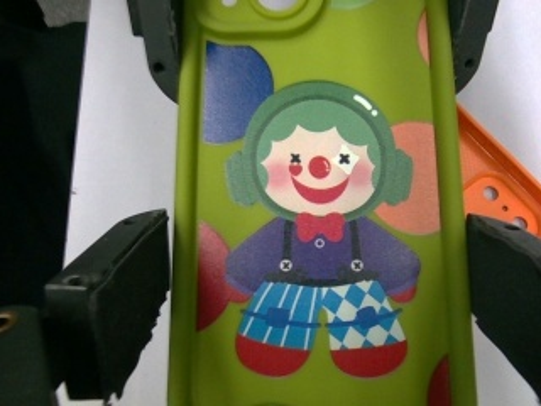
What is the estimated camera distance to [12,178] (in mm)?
262

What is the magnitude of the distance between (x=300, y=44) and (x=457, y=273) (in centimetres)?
6.4

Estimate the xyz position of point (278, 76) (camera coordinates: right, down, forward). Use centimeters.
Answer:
(0.2, -3.0, 8.8)

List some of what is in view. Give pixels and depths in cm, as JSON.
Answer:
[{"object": "green phone case", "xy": [316, 170], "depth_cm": 8.5}, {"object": "orange phone case", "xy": [513, 198], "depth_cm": 18.5}]

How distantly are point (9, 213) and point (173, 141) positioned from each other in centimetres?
14.6

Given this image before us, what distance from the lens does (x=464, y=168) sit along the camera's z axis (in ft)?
0.625

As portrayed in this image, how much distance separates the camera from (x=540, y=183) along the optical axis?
7.59 inches

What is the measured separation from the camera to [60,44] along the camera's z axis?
0.943 feet

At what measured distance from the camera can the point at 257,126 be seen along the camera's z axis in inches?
3.43

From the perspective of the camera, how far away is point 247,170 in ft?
0.282

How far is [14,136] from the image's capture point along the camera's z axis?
268 mm

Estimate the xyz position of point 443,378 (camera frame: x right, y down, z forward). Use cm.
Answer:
(3.7, 3.8, 7.8)

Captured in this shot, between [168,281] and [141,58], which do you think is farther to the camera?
[141,58]

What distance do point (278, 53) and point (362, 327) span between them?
0.067 meters

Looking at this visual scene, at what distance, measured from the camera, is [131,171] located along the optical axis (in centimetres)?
19.8

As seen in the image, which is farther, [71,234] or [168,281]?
[71,234]

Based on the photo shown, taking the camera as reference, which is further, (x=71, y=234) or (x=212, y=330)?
(x=71, y=234)
